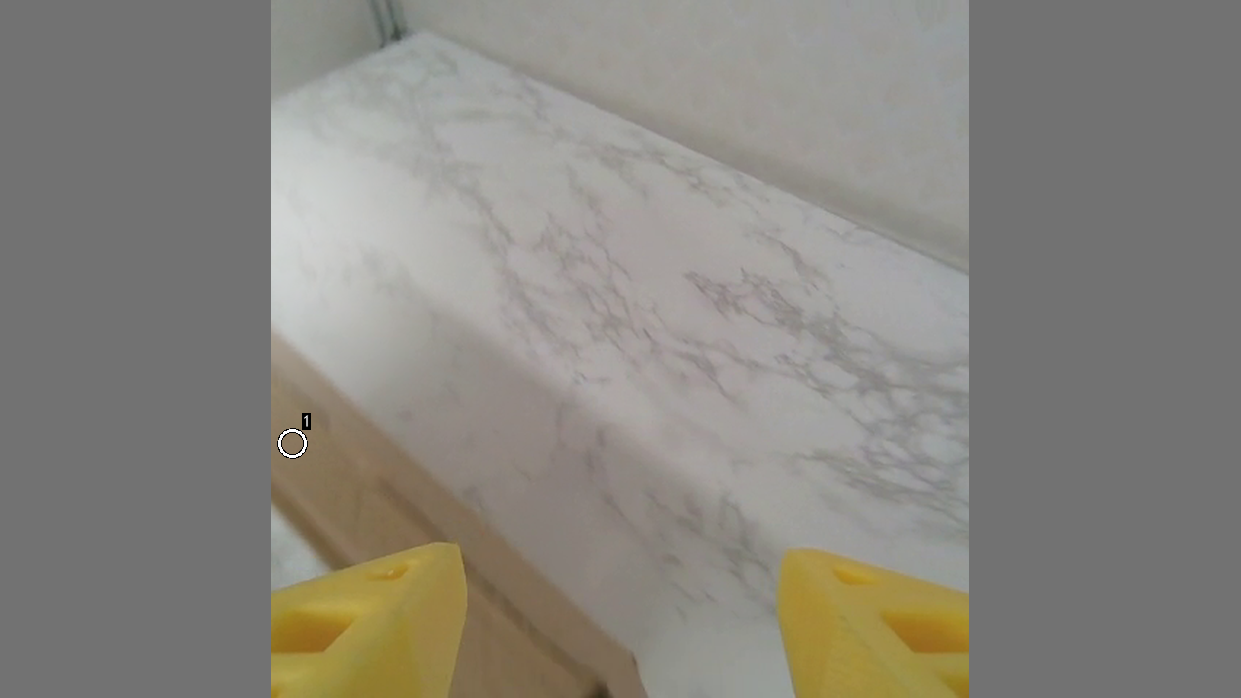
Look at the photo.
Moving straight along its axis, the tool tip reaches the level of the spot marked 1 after 5 in.
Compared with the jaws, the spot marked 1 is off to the left.
